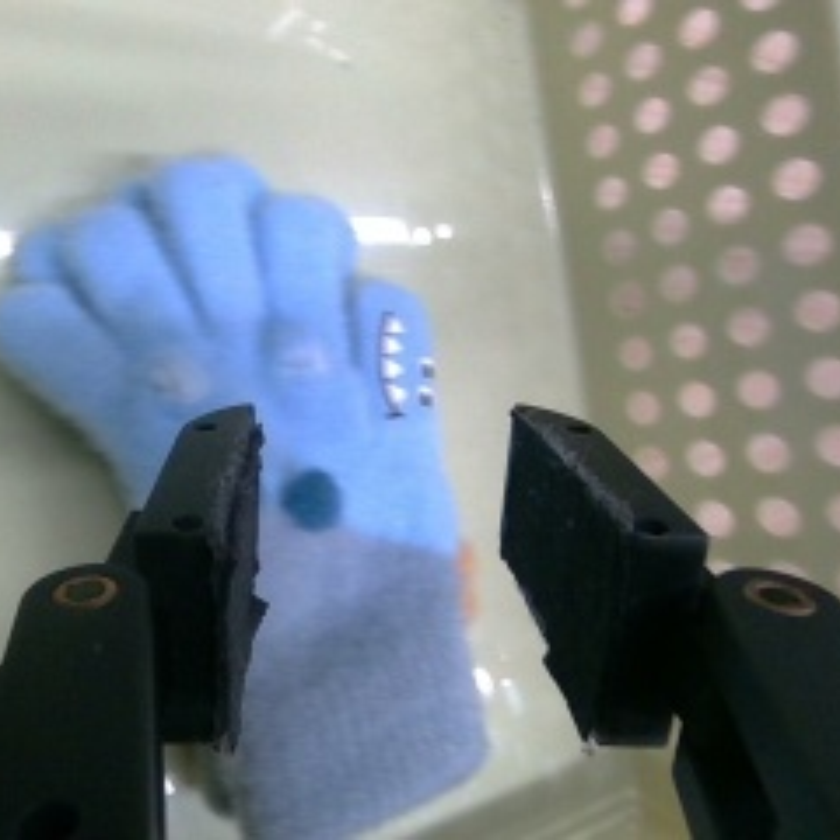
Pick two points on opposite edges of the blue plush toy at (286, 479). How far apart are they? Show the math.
Actual size ≈ 13.4 cm
Opposite edges: (132, 189), (450, 785)
Apparent size = √((450 − 132)² + (785 − 189)²) = 676 px
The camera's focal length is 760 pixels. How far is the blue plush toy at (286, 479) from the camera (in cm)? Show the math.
Distance = focal length × actual size ÷ apparent size = 760 × 13.4 ÷ 676 = 15.1 cm
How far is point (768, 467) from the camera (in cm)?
17.8
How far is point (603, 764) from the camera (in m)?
0.211
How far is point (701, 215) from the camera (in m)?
0.188
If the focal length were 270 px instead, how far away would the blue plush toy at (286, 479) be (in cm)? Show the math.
Distance = focal length × actual size ÷ apparent size = 270 × 13.4 ÷ 676 = 5.4 cm
